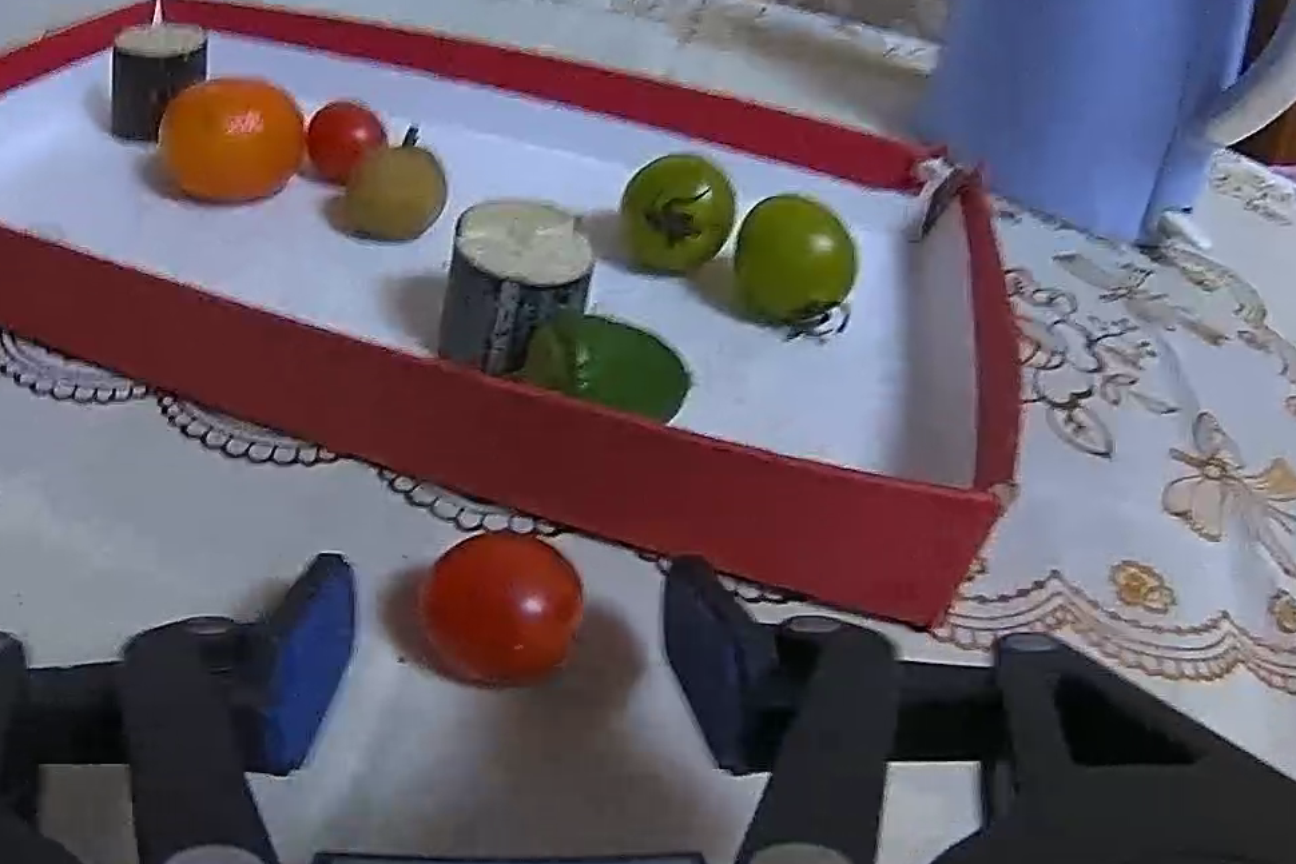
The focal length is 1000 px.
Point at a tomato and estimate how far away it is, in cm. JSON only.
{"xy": [501, 605], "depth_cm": 15.7}
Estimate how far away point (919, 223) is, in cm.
32.4
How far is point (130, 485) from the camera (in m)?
0.193
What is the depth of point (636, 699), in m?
0.165
